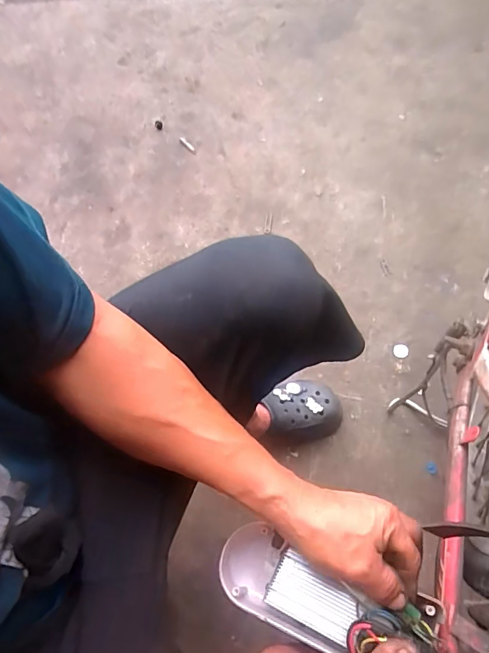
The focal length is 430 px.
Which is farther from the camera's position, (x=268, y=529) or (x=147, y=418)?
(x=268, y=529)

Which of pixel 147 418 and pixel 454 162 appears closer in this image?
pixel 147 418

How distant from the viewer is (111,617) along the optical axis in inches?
13.20

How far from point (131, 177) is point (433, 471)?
97.6cm

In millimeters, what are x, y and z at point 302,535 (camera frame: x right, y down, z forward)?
(44, 157, 310)

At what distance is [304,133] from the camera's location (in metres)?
1.211

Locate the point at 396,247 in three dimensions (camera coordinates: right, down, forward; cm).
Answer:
(33.6, -17.0, 94.3)

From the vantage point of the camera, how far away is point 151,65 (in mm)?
1431

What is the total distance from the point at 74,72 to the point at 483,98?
125.5 cm

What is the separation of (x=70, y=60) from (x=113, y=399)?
157.7 cm

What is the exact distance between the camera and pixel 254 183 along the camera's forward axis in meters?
1.099

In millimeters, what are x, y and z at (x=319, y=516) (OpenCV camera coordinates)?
(57, 145, 314)

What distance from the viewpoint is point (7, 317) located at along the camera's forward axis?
0.253 meters

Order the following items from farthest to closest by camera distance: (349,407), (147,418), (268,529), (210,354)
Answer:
(349,407) > (268,529) > (210,354) > (147,418)

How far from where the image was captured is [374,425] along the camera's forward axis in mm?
747

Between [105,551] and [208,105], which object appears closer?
[105,551]

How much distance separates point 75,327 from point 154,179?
95.1cm

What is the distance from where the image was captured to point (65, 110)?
4.437ft

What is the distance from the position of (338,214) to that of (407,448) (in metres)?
0.540

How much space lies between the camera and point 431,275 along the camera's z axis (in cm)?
89.8

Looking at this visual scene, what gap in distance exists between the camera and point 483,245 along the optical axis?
90.9 cm

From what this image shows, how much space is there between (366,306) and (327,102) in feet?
2.297

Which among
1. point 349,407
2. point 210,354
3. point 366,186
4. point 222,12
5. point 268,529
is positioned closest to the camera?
point 210,354
